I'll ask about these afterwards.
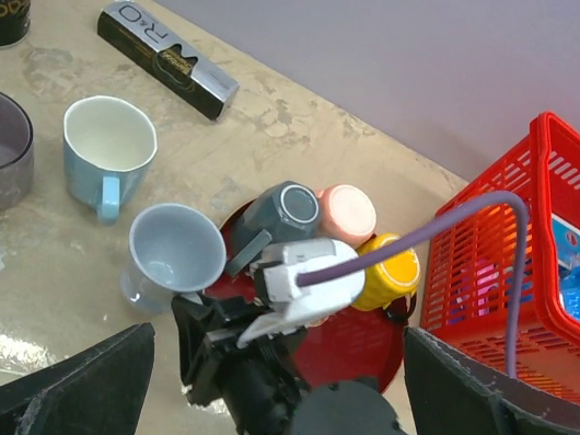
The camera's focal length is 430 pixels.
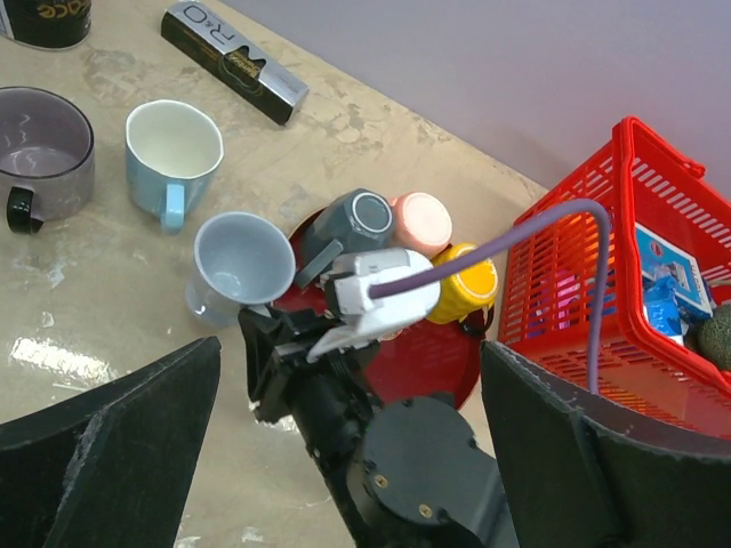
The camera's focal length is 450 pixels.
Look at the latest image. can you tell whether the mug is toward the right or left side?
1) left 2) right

1) left

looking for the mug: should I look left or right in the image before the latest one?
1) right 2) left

2) left

